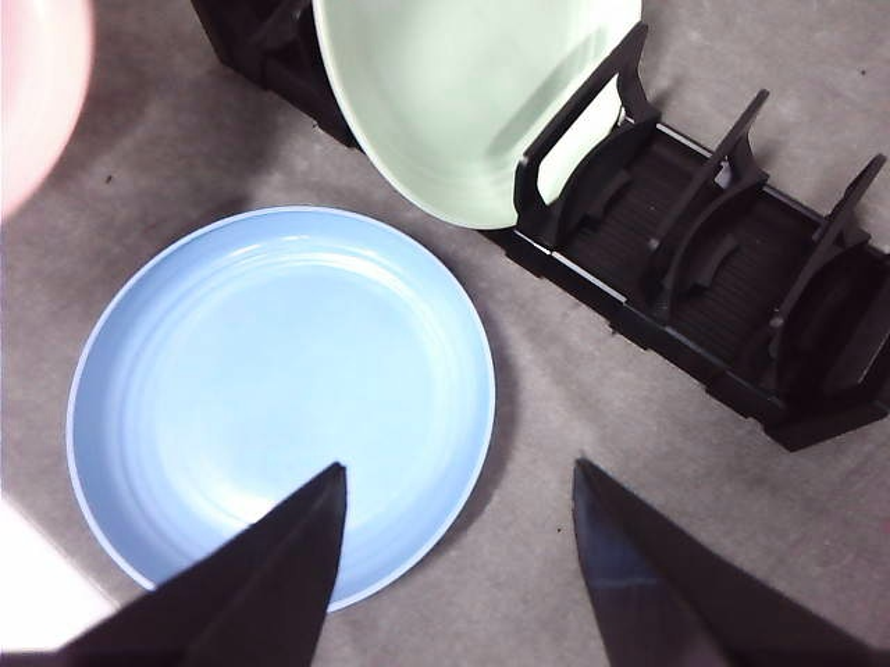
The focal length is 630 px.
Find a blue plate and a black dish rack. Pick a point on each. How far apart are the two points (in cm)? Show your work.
Blue plate: pixel (292, 341), depth ≈ 32.6 cm
Black dish rack: pixel (758, 292), depth ≈ 33.4 cm
Gap in the image plane ≈ 24.7 cm
Depth gap = 33.4 - 32.6 = 0.8 cm
Straight-line distance = √(gap in the image plane² + depth gap²) = √(24.7² + 0.8²) = 24.7 cm
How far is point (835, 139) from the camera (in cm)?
37.0
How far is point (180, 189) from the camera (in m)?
0.363
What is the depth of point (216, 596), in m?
0.077
